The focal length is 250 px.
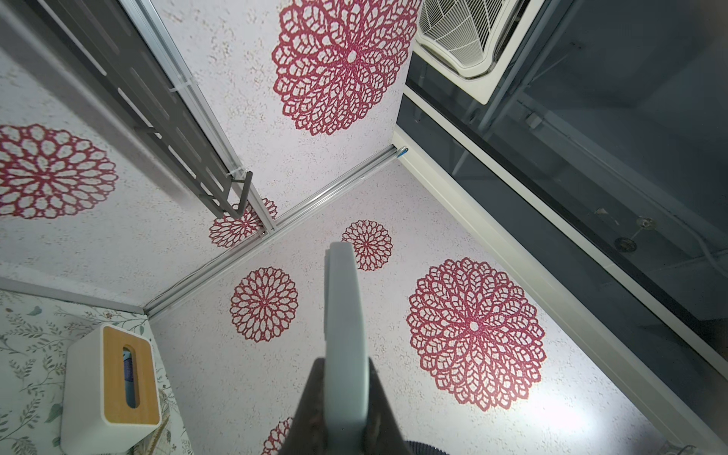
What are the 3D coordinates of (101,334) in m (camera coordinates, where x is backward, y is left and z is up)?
(-0.460, 0.433, -0.184)

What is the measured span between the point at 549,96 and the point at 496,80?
533 mm

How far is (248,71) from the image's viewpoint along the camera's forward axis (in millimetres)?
448

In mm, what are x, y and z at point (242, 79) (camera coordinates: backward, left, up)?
(-453, 178, 242)

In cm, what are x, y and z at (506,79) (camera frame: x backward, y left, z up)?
(-166.6, -107.6, 89.9)

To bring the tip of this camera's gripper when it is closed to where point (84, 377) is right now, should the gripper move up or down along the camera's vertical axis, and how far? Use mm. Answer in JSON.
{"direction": "down", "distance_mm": 182}

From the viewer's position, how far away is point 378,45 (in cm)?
57.9

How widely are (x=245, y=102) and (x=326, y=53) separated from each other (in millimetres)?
188

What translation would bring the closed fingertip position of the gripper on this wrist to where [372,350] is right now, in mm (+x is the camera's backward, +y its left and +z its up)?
(-631, -85, -282)

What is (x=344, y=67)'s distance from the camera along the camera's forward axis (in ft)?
1.862

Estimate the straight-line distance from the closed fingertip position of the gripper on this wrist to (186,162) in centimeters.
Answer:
41.2

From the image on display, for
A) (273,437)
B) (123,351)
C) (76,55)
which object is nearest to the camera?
(76,55)

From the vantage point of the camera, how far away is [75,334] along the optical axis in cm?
48.3

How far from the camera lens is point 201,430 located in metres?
0.660

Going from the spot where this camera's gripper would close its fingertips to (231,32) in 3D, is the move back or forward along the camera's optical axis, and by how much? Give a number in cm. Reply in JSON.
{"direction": "forward", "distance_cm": 29.8}

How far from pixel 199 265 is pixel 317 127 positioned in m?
0.532

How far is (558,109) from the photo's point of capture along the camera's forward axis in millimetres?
1823

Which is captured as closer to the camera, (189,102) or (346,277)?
(346,277)

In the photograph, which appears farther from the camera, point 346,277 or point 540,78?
point 540,78

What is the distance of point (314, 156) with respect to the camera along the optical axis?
0.736 meters

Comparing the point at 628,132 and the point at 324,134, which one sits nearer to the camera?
the point at 324,134

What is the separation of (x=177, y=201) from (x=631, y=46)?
264.3 cm

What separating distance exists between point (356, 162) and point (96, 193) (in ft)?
2.219

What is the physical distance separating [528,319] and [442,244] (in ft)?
1.016

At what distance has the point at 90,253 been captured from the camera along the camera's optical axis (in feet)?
1.738

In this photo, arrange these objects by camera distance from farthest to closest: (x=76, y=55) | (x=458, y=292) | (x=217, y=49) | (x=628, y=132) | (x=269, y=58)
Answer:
(x=628, y=132) > (x=458, y=292) > (x=269, y=58) > (x=217, y=49) > (x=76, y=55)

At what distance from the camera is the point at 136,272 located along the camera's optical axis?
25.59 inches
